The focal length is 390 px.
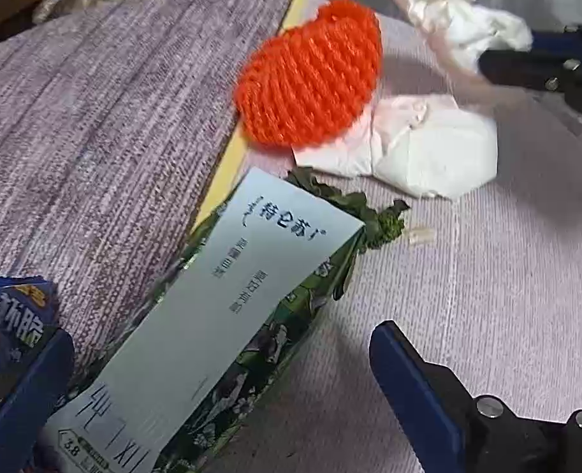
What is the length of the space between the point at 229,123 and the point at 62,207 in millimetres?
104

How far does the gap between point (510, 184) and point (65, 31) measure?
1.210 ft

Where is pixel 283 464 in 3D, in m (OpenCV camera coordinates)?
(0.000, 0.086, 0.130)

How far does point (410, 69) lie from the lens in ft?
0.779

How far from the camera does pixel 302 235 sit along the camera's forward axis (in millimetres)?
120

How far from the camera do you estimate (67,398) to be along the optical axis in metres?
0.094

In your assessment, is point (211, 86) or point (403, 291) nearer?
point (403, 291)

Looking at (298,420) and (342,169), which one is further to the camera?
(342,169)

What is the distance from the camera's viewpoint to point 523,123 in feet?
0.712

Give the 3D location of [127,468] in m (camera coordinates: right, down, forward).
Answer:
(-0.042, 0.065, 0.087)

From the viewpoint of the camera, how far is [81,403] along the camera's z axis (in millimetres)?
94

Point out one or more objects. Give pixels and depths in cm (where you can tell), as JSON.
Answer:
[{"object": "milk carton", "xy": [201, 353], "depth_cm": 10.2}, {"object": "orange foam net", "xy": [312, 73]}, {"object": "blue snack wrapper", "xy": [9, 338], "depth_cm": 11.0}]

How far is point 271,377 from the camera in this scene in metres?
0.109

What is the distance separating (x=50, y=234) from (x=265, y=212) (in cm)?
12.7

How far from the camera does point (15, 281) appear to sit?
132 mm

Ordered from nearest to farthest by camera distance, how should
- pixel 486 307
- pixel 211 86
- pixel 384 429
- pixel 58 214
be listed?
pixel 384 429 < pixel 486 307 < pixel 58 214 < pixel 211 86

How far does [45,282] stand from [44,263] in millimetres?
17

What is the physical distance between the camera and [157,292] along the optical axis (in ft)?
0.366
